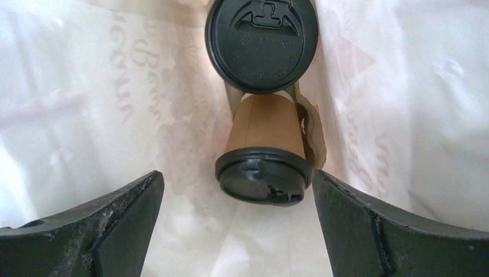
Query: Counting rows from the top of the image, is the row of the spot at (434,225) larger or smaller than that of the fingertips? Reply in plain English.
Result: The row number is larger for the spot at (434,225).
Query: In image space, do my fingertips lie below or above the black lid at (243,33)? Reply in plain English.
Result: The fingertips appear below the black lid at (243,33) in the frame.
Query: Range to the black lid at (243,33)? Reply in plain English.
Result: I'd say 18.3 centimetres.
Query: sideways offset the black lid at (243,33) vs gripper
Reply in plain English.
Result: Maybe 0.3 centimetres right.
